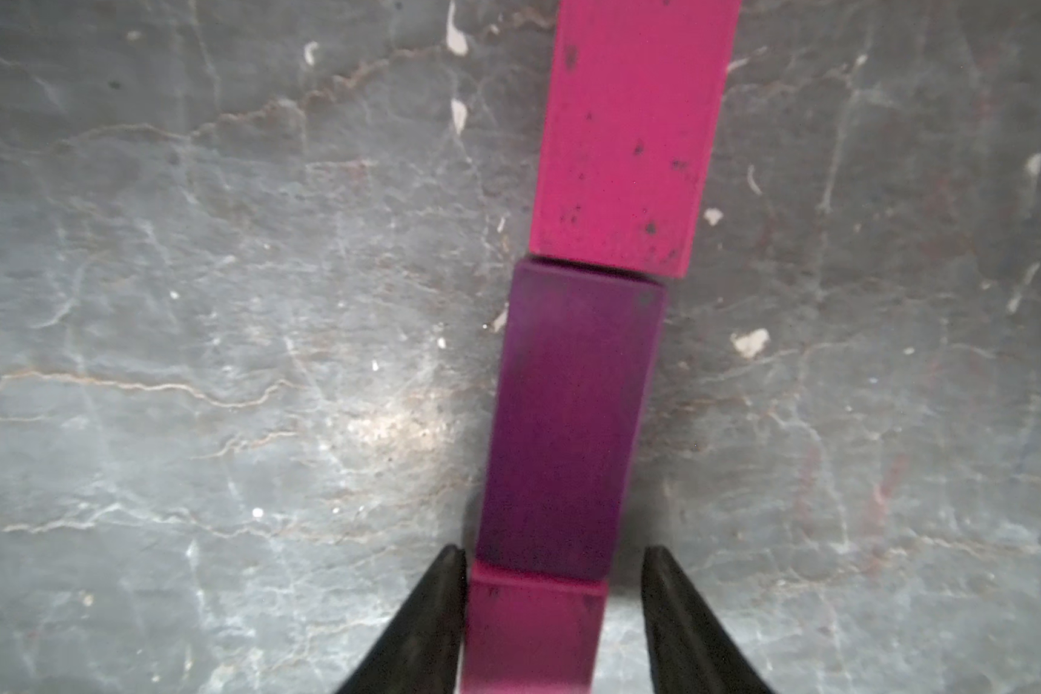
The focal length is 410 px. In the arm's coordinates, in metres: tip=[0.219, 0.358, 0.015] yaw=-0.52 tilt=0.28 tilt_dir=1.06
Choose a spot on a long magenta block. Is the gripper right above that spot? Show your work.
Long magenta block: pixel (530, 616)
Going straight down, the gripper lands at: (562, 563)
Gap right in the image ≈ -0.007 m
Gap up in the image ≈ -0.003 m
Image right, in the arm's axes = (cos(yaw), sin(yaw)) = (cos(-0.52), sin(-0.52)) = (0.868, -0.497)
Image up, in the arm's axes = (-sin(yaw), cos(yaw)) = (0.497, 0.868)
Move = gap right × image right + gap up × image up = -0.007 × (0.868, -0.497) + (-0.003) × (0.497, 0.868) = (-0.008, 0.001) m
New position = tip + move = (0.219, 0.358) + (-0.008, 0.001) = (0.211, 0.359) m
Distance to move = √((-0.008)² + 0.001²) = 0.008 m
Lined up (within 0.02 m)? 0.008 < 0.02, so yes
